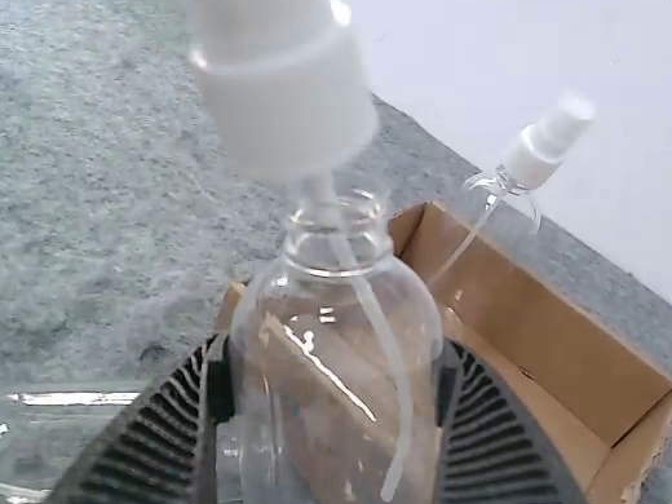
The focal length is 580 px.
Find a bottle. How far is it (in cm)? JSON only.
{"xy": [337, 334], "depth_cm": 11.0}
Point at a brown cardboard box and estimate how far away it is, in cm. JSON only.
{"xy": [602, 401], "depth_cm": 32.6}
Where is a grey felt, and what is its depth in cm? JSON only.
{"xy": [88, 220], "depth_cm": 30.6}
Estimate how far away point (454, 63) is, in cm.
53.2
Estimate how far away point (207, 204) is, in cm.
35.1
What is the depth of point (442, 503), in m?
0.08
